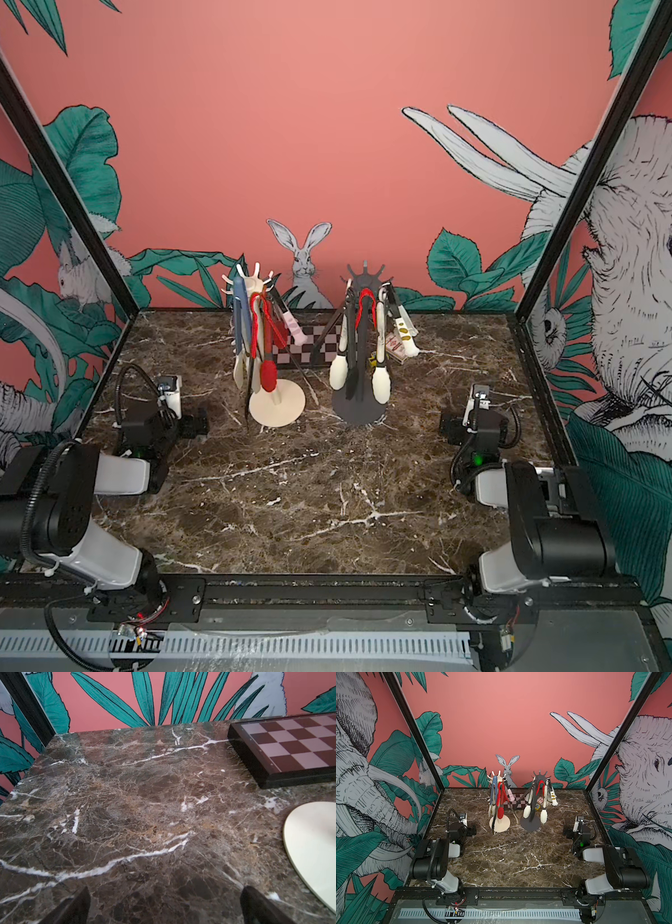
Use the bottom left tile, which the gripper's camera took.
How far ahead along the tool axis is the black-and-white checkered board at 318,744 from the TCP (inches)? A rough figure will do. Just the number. 7
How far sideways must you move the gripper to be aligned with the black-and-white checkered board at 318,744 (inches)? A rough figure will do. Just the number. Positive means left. -9
